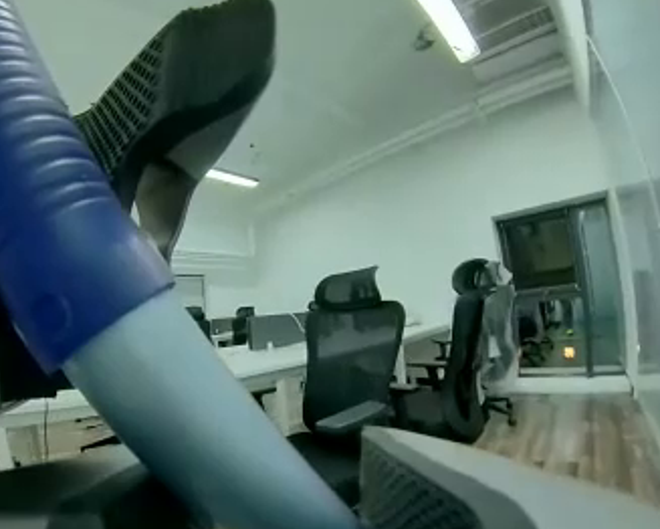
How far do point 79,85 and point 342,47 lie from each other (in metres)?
3.084

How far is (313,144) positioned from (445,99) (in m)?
2.137

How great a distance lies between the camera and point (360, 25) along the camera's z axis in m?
2.740

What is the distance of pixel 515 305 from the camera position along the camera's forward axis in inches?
148.41

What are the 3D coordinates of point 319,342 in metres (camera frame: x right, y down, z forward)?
(-0.047, 0.396, 1.522)

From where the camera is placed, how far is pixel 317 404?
1400 mm

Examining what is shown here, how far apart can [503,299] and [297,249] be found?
3.612 meters

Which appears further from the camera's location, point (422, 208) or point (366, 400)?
point (422, 208)

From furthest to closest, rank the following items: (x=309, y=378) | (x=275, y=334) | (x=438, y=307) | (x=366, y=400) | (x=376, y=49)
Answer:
(x=438, y=307), (x=376, y=49), (x=275, y=334), (x=309, y=378), (x=366, y=400)

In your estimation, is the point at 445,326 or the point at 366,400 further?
the point at 445,326

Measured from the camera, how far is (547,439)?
1.912 meters

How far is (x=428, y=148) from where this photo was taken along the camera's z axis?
3.965 meters

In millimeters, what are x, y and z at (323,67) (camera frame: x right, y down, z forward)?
(-19, -2326, 3281)

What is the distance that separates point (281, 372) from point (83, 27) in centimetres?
359.8

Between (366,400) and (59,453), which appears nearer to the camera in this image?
(366,400)

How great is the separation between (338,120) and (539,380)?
171.95 inches

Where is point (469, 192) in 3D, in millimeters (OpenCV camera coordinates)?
(1731, -888, 3646)

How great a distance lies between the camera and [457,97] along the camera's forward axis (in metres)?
3.479

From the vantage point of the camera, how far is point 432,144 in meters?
3.920

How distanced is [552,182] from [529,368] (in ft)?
7.855

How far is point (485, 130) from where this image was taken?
3488 millimetres

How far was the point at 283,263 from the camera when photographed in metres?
5.594

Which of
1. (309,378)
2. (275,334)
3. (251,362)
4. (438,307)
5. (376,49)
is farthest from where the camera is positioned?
(438,307)
